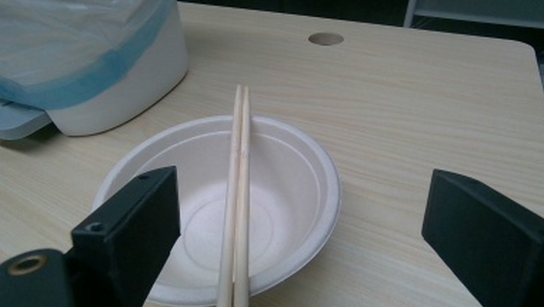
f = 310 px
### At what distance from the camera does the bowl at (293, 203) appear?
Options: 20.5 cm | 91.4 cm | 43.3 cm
20.5 cm

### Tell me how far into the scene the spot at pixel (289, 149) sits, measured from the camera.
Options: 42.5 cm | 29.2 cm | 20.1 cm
20.1 cm

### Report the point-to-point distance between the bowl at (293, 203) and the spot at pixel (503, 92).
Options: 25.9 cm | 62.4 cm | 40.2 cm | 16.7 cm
25.9 cm

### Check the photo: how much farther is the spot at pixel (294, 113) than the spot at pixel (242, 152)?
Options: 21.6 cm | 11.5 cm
11.5 cm

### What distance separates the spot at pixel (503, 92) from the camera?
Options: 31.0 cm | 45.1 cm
31.0 cm

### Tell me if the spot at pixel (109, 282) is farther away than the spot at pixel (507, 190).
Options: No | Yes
No

